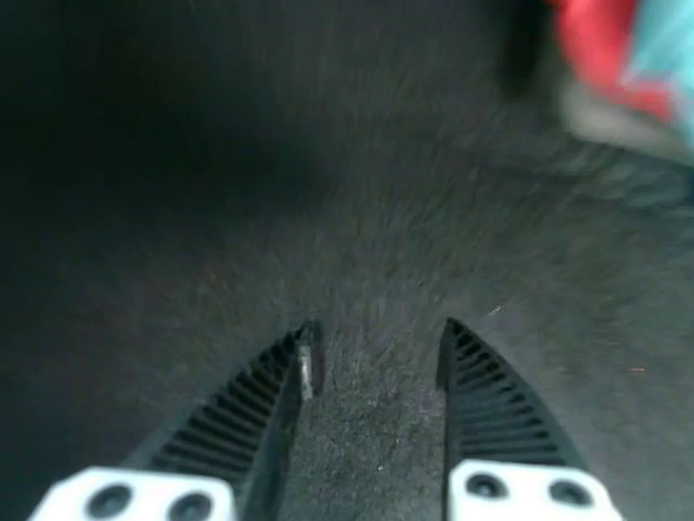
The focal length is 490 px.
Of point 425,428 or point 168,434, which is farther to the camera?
point 425,428

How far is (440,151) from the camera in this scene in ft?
0.658

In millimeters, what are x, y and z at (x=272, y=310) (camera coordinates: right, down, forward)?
(-28, 24, 199)

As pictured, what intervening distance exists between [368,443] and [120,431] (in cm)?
10.0

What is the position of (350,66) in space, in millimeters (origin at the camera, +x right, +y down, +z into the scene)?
(4, -74, 198)

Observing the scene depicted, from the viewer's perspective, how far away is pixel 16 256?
196 mm

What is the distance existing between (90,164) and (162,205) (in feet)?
0.105

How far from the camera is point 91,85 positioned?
195mm

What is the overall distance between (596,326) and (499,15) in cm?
13.3

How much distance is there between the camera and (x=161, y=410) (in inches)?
7.87

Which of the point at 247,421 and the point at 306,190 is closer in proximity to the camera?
the point at 247,421

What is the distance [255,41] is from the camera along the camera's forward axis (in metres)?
0.196

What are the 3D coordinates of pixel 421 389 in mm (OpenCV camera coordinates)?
(33, 56, 203)

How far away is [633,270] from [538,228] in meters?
0.044

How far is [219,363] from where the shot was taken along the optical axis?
199 mm

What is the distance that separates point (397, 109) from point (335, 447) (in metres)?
0.140

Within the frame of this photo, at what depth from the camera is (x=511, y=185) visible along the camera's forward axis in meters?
0.202

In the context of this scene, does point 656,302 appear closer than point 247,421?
No

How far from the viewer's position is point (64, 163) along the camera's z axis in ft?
0.640

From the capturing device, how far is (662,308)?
0.206 m

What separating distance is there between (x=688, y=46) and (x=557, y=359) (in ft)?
0.417
